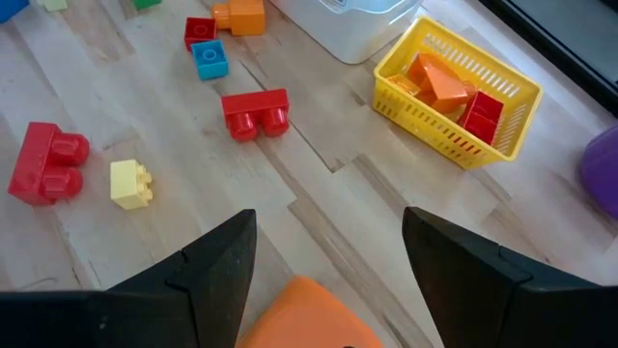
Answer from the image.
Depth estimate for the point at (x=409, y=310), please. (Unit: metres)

~0.274m

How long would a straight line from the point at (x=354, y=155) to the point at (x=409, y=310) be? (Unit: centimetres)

~15.4cm

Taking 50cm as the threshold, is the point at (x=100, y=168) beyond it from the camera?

nope

